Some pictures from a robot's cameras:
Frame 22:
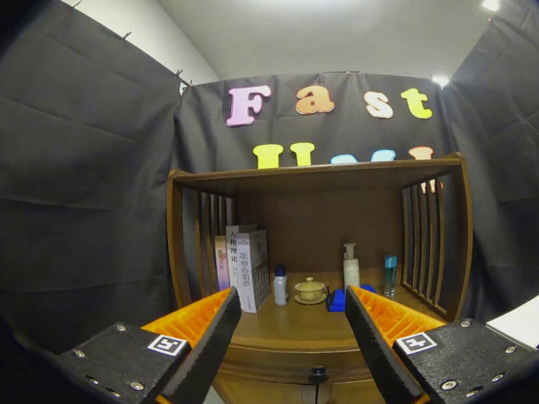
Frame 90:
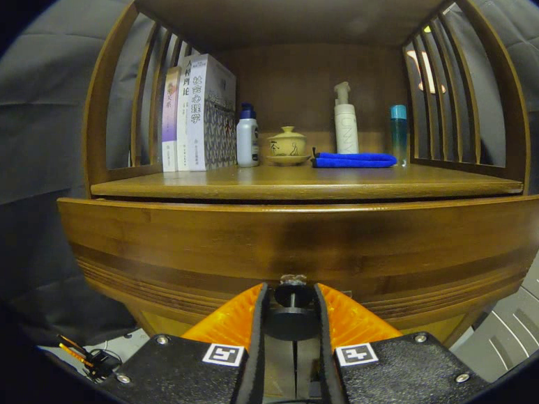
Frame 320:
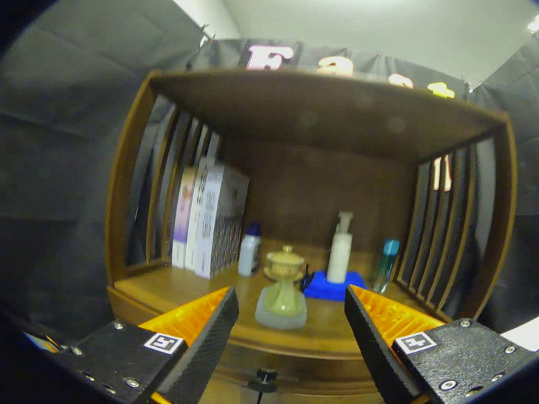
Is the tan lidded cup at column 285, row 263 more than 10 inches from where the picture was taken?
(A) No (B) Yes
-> B
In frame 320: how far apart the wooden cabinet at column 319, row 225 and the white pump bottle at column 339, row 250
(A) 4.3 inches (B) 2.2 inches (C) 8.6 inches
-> A
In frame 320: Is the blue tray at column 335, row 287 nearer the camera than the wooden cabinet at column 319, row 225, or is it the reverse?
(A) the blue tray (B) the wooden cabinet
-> A
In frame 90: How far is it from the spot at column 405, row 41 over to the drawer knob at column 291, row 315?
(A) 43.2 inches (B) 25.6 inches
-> B
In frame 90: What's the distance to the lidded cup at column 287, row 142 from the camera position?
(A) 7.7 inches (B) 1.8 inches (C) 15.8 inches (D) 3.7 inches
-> C
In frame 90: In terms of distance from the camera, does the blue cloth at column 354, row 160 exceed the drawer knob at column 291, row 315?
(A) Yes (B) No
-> A
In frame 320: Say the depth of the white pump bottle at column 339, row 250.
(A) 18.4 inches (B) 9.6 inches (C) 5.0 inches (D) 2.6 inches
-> A
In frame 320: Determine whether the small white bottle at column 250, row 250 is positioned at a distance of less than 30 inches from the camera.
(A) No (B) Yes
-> B
